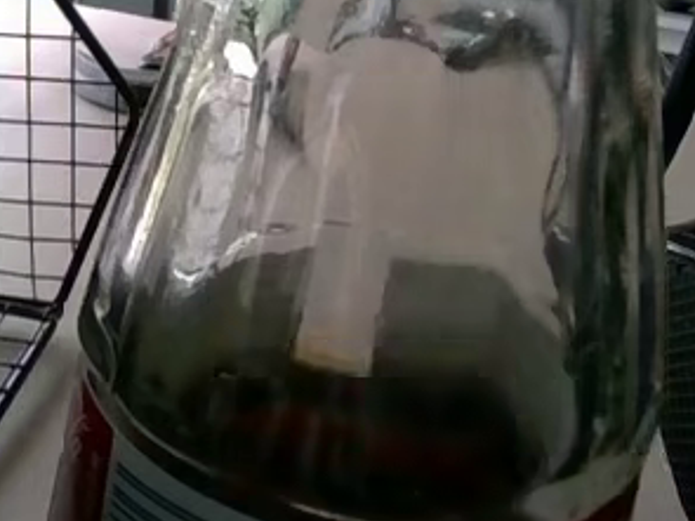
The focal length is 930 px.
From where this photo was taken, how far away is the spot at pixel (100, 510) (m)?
0.072

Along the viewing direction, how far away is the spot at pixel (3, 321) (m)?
0.273

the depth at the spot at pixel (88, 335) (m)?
0.073

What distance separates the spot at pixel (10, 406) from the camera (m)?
0.239

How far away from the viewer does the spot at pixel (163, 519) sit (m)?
0.069

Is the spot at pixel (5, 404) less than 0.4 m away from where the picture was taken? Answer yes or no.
yes

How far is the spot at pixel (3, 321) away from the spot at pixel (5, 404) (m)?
0.041

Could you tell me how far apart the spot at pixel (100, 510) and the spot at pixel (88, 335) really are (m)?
0.014

